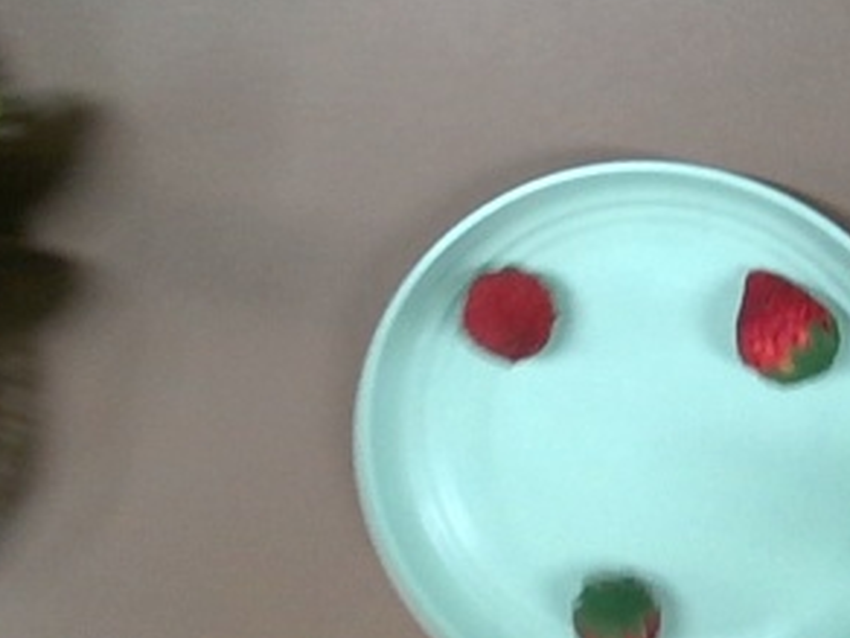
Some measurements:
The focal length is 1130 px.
Input: I'm about to grab the red strawberry at (781, 327). How wide is it? Tell me briefly.
Output: The breadth of the red strawberry at (781, 327) is about 3.1 cm.
Input: I'm wondering how far the red strawberry at (781, 327) is from the mint-green plate at (790, 514). Tell me briefly.
Output: Going straight from the mint-green plate at (790, 514) to the red strawberry at (781, 327) covers 7.4 cm.
